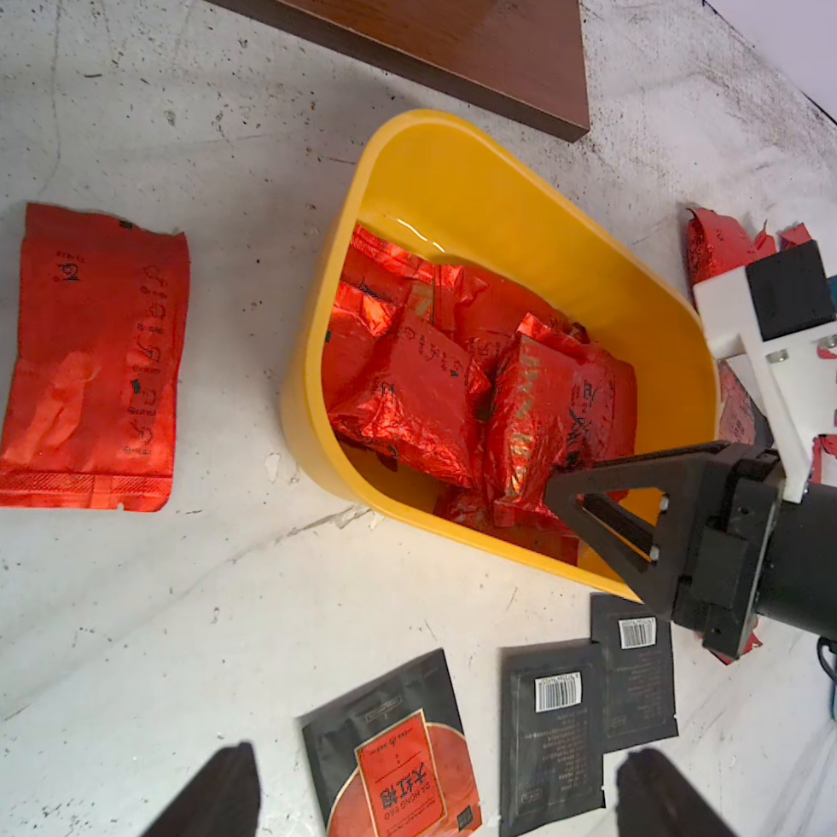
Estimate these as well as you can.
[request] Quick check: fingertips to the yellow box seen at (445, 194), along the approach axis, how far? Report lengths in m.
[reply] 0.235 meters from the fingertips.
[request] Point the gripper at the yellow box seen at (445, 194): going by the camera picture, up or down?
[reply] Go up to aim at the yellow box seen at (445, 194).
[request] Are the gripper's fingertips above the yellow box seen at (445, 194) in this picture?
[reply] No.
